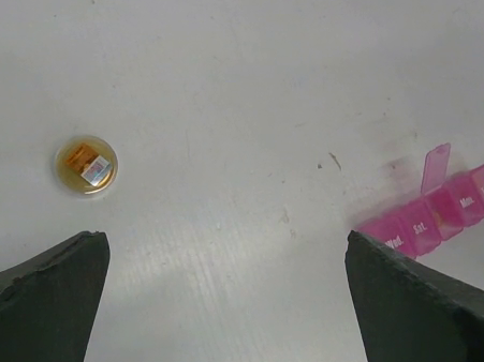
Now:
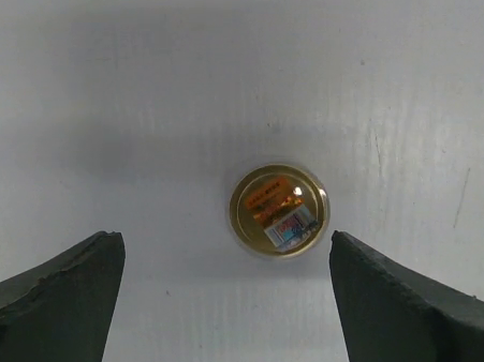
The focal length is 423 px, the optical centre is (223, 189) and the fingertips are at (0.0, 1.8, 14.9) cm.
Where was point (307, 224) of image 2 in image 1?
[105, 166]
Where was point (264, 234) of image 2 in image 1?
[81, 177]
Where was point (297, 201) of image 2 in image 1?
[96, 153]
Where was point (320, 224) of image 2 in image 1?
[113, 165]
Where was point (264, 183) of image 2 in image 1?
[74, 148]
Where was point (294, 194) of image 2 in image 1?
[94, 151]
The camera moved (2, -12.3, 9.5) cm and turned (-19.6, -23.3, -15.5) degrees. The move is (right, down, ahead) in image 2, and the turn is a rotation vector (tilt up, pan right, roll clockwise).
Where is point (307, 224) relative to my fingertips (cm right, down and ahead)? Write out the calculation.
Same point in image 1: (105, 166)
Lens distortion: small
With the camera's turn undone = (105, 166) rotated by (19.6, 23.3, 15.5) degrees = (309, 5)
Shift in y = 5 - 224 = -219 px
Pixels from centre = 5 - 189 = -184 px
Depth = (focal length * move down - pixels from centre * move ahead) / shift = (423 * (-12.3) - (-184) * 9.5) / (-219) = (-5202.9 - (-1748)) / (-219) = -3454.9 / (-219) = 15.8 cm
Right of the camera = (x - centre x) * depth / focal length = (307 - 223) * 15.8 / 423 = 3.1 cm
Down from the camera = (y - centre y) * depth / focal length = (224 - 189) * 15.8 / 423 = 1.3 cm
Offset = (right, down, depth) - fingertips = (3.1, 1.3, 15.8) - (0.0, 1.8, 14.9) = (3.1, -0.5, 0.9) cm
Between the fingers? maybe
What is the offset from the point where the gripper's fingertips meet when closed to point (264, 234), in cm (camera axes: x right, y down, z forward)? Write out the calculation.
Same point in image 1: (81, 177)
Lens distortion: small
With the camera's turn undone = (81, 177) rotated by (19.6, 23.3, 15.5) degrees = (283, 13)
Shift in y = 13 - 234 = -221 px
Pixels from centre = 13 - 189 = -176 px
Depth = (focal length * move down - pixels from centre * move ahead) / shift = (423 * (-12.3) - (-176) * 9.5) / (-221) = (-5202.9 - (-1672)) / (-221) = -3530.9 / (-221) = 16.0 cm
Right of the camera = (x - centre x) * depth / focal length = (264 - 223) * 16.0 / 423 = 1.6 cm
Down from the camera = (y - centre y) * depth / focal length = (234 - 189) * 16.0 / 423 = 1.7 cm
Offset = (right, down, depth) - fingertips = (1.6, 1.7, 16.0) - (0.0, 1.8, 14.9) = (1.6, -0.1, 1.1) cm
Between the fingers? maybe
